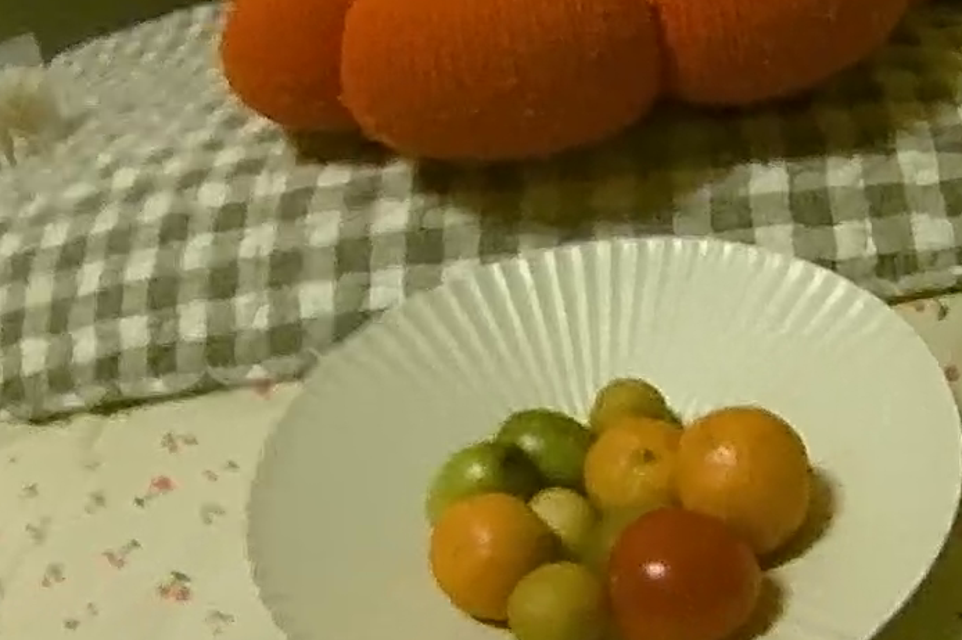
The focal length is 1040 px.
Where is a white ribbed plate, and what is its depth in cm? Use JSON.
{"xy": [703, 320], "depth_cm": 35.8}
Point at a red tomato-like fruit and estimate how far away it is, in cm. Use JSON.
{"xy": [681, 570], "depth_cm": 24.9}
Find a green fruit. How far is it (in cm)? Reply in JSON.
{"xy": [557, 607], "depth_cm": 25.9}
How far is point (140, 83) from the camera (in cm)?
68.9
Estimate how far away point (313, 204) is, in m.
0.44
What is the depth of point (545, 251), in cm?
38.4
